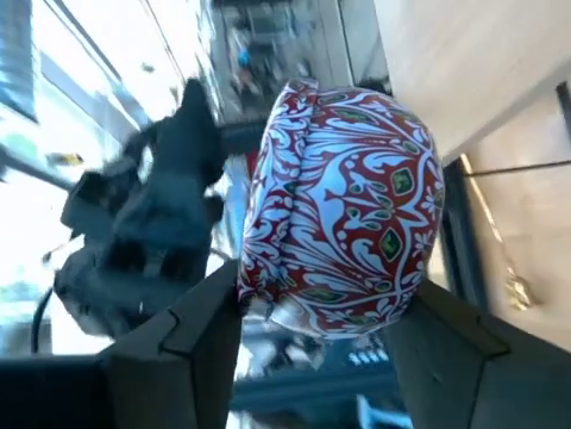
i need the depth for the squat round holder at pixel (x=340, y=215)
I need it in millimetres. 76 millimetres
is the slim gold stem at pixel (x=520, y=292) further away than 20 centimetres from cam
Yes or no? yes
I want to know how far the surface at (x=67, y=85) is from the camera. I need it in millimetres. 3509 millimetres
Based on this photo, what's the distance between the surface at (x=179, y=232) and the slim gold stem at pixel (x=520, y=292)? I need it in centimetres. 38.3 centimetres
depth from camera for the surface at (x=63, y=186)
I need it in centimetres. 225.4 centimetres
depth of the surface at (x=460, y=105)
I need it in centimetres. 22.2 centimetres
